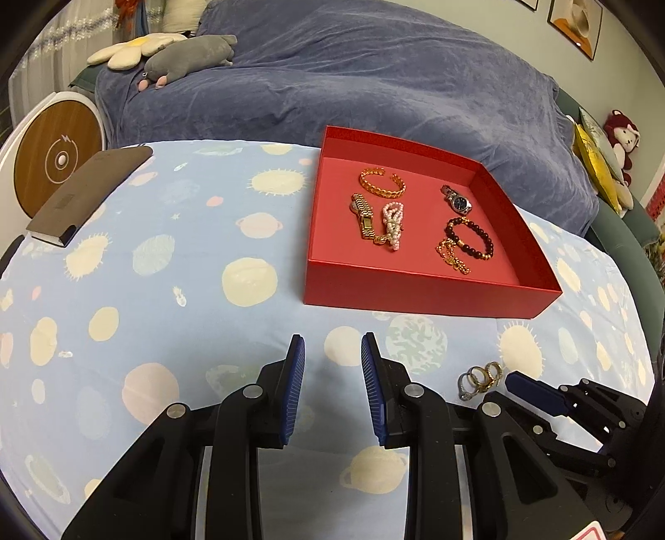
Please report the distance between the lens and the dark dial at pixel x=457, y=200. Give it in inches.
11.7 in.
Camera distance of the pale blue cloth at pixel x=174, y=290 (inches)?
6.9 in.
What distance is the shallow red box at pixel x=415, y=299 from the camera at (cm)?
18.0 cm.
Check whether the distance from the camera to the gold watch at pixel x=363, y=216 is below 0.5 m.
Yes.
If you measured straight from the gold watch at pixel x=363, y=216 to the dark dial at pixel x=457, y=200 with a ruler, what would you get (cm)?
14.7 cm.
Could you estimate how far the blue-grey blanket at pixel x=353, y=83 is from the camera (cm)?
68.2 cm.
